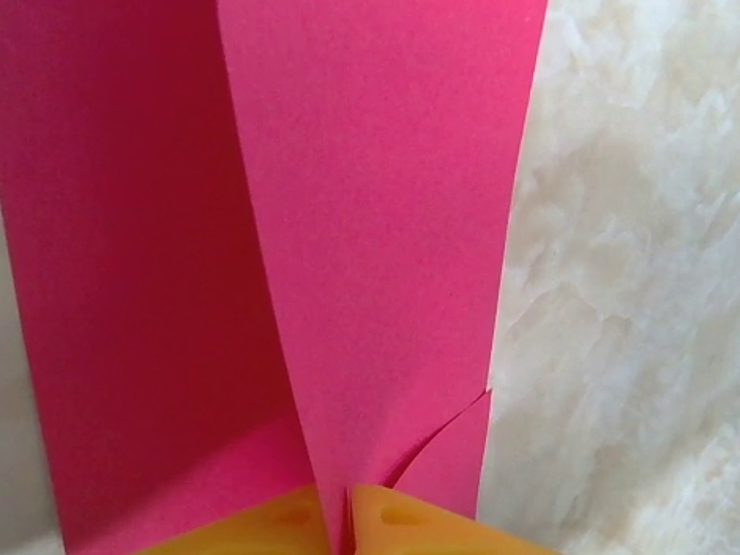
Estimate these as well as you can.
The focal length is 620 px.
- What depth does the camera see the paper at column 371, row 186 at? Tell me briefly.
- Roughly 4.2 inches from the viewpoint.
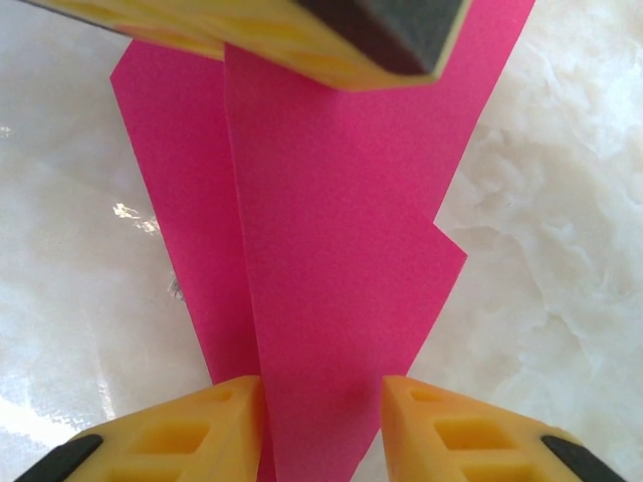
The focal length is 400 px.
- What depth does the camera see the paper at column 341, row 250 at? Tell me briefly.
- Roughly 4.0 inches from the viewpoint.
